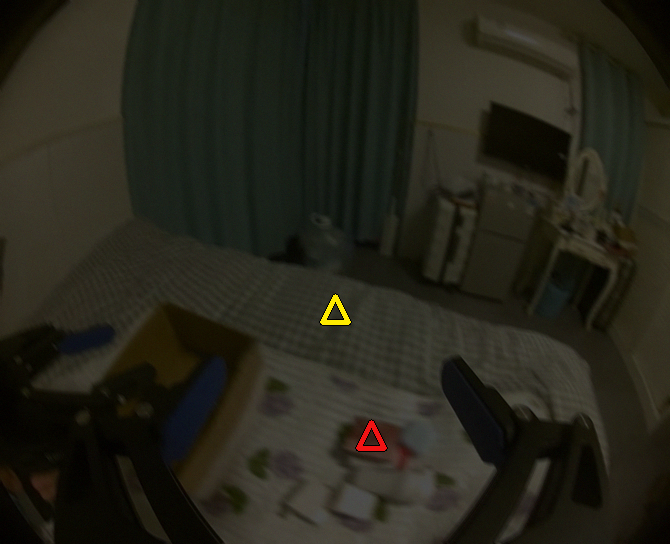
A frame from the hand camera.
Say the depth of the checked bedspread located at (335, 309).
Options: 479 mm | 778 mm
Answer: 479 mm
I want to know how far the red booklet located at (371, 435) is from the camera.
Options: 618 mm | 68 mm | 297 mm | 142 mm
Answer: 297 mm
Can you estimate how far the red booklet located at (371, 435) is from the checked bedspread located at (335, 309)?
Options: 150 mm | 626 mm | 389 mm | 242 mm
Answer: 242 mm
